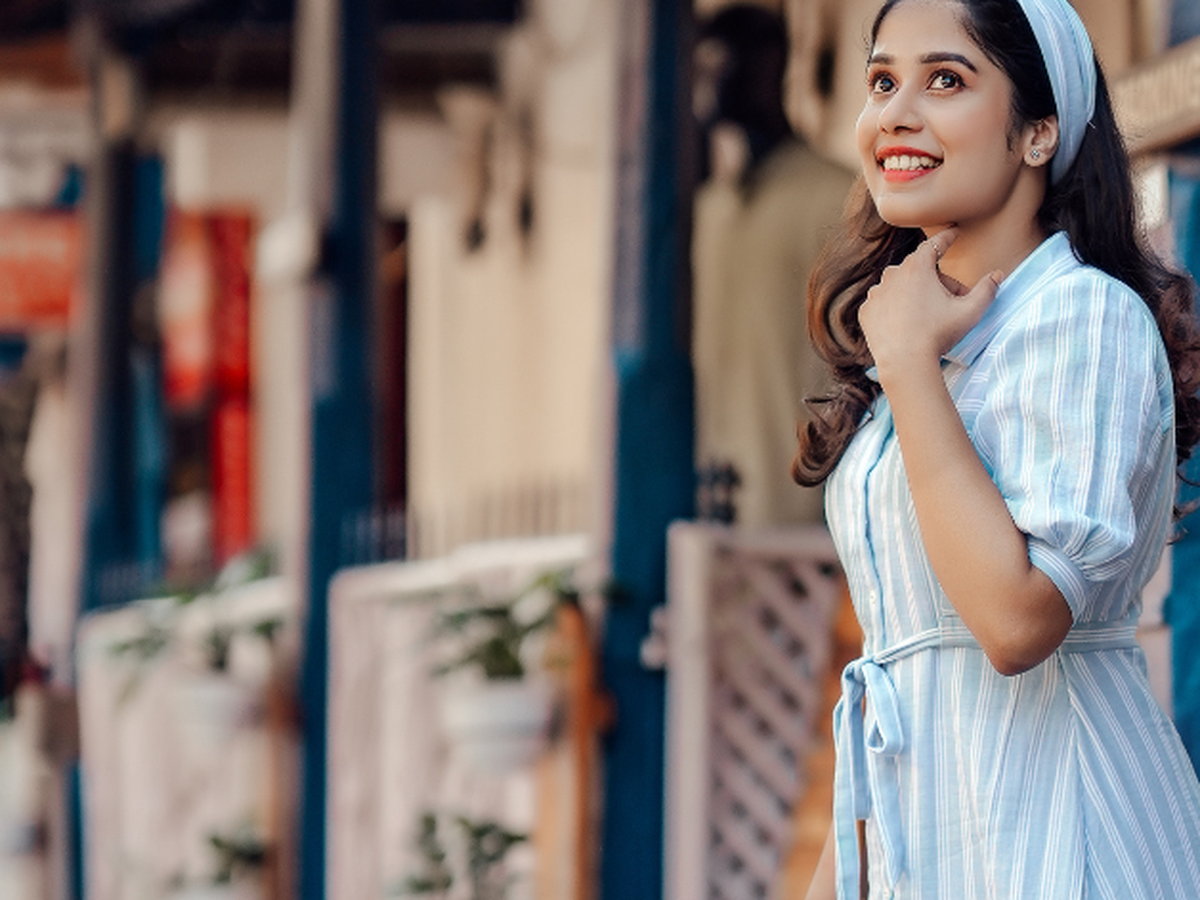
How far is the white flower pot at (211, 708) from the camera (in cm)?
989.1
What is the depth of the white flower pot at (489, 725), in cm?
755.1
